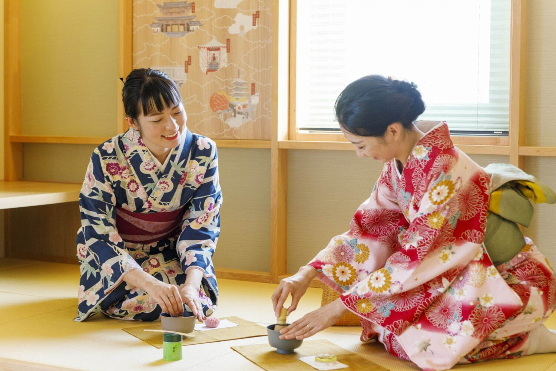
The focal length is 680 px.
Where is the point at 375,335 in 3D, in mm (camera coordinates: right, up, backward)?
(363, -556, -2512)

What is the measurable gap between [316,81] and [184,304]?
1706 mm

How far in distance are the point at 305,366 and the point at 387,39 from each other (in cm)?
206

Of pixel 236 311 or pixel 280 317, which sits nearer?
pixel 280 317

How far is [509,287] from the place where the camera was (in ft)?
7.23

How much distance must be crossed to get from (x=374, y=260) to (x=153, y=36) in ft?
7.64

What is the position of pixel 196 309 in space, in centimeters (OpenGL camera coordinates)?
(-31, -47, -257)

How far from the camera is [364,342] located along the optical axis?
2.53 metres

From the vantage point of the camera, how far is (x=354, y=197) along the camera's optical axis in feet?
12.2

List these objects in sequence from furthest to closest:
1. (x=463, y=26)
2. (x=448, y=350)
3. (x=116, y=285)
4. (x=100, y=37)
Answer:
(x=100, y=37) > (x=463, y=26) > (x=116, y=285) > (x=448, y=350)

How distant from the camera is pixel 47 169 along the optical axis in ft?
15.1

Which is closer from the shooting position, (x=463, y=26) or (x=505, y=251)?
(x=505, y=251)

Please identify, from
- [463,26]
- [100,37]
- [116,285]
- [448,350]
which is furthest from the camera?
[100,37]

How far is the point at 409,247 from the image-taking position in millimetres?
2205

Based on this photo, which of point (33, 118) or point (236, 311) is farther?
point (33, 118)

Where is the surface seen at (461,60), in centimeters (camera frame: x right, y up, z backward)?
(95, 64, -348)

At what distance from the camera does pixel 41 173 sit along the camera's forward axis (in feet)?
15.2

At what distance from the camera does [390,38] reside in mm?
3633

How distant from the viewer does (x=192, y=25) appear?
4016mm

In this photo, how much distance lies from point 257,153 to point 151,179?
110 centimetres

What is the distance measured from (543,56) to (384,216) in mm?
1331

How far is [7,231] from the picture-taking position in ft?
15.3

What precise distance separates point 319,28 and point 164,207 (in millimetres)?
1503
